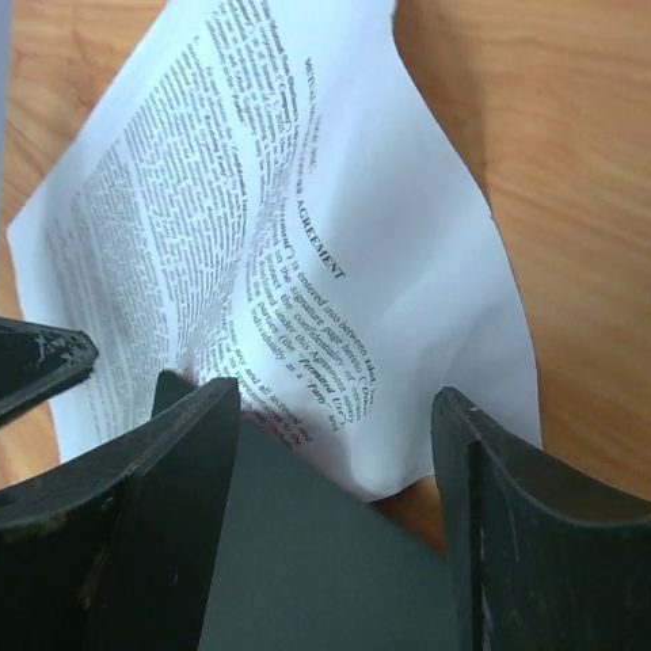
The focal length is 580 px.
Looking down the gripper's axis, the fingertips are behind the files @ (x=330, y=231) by 4.3 centimeters.
